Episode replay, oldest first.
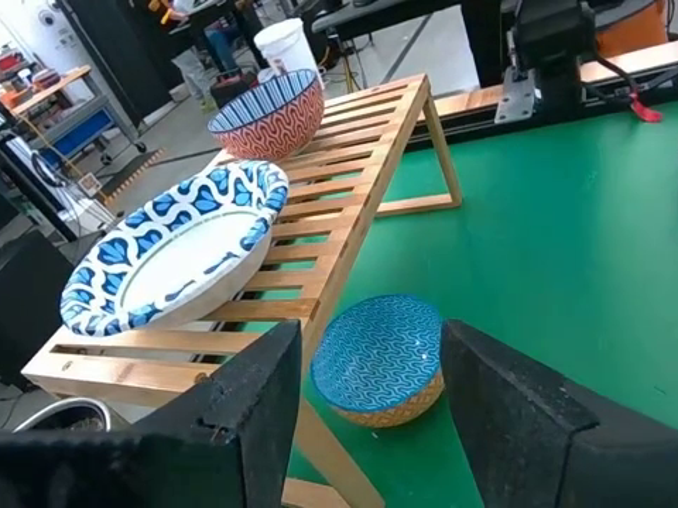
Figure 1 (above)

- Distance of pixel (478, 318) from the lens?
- Judging by eye, pixel (478, 318) is 0.445 m from the camera.
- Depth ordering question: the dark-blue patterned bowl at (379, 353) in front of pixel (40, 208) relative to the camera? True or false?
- True
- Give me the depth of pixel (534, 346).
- Along the camera's viewing axis, pixel (534, 346) is 0.397 m out.
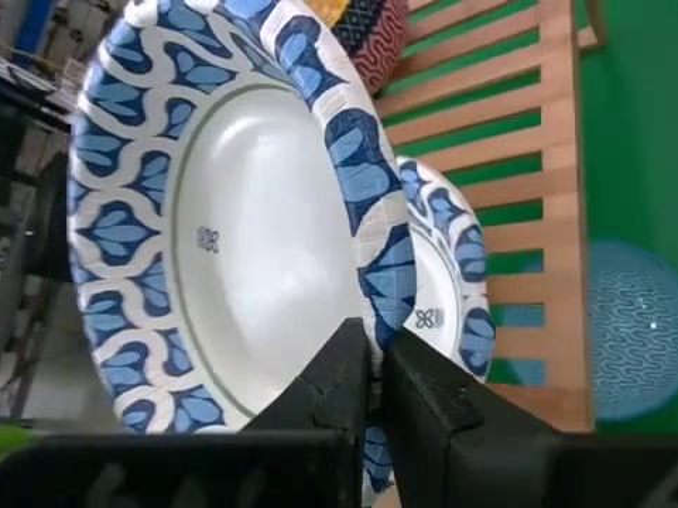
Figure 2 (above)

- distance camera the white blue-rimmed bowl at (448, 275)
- The camera sees the white blue-rimmed bowl at (448, 275) at a depth of 0.208 m.
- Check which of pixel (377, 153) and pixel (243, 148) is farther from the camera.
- From the camera's viewpoint, the farther of pixel (377, 153) and pixel (243, 148) is pixel (243, 148).
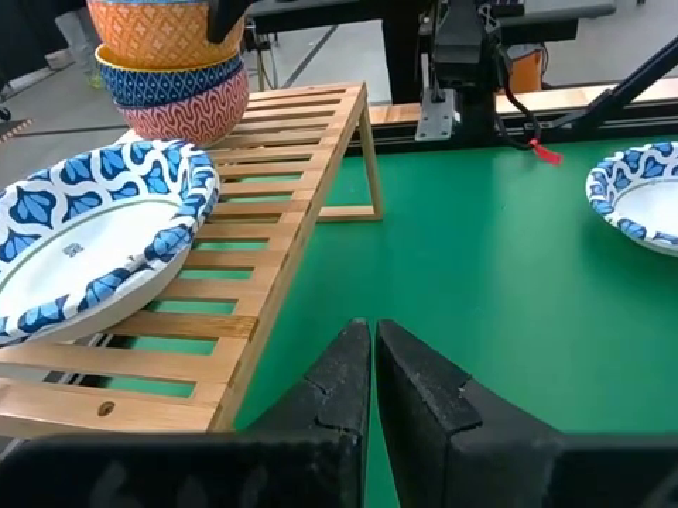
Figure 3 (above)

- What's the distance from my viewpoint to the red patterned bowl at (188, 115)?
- From the lens, the red patterned bowl at (188, 115) is about 0.373 m away.
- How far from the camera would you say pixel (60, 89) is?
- In camera coordinates, pixel (60, 89) has a depth of 4.627 m.
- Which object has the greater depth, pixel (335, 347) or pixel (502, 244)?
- Comparing pixel (502, 244) and pixel (335, 347), the more distant object is pixel (502, 244).
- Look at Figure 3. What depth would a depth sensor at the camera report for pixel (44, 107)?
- The camera depth at pixel (44, 107) is 4.258 m.
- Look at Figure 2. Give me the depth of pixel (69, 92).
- The distance from the camera to pixel (69, 92) comes out to 3.082 m.
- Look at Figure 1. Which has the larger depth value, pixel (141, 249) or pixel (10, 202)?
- Of pixel (141, 249) and pixel (10, 202), the more remote from the camera is pixel (10, 202).
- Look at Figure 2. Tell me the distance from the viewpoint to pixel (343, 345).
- From where the picture was taken, pixel (343, 345) is about 0.089 m away.
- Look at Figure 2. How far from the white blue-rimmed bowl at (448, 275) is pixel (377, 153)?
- The 3D distance between pixel (377, 153) and the white blue-rimmed bowl at (448, 275) comes to 0.127 m.
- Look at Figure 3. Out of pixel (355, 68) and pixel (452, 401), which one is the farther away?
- Ranking pixel (355, 68) and pixel (452, 401) by depth, the farther comes out as pixel (355, 68).
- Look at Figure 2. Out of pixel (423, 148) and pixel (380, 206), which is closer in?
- Between pixel (423, 148) and pixel (380, 206), the lens is nearest to pixel (380, 206).
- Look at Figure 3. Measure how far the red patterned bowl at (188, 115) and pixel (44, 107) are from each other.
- As the crow flies, the red patterned bowl at (188, 115) to pixel (44, 107) is 4.883 m.
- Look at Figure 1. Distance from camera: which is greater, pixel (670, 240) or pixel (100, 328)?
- Given pixel (670, 240) and pixel (100, 328), the farther one from the lens is pixel (670, 240).
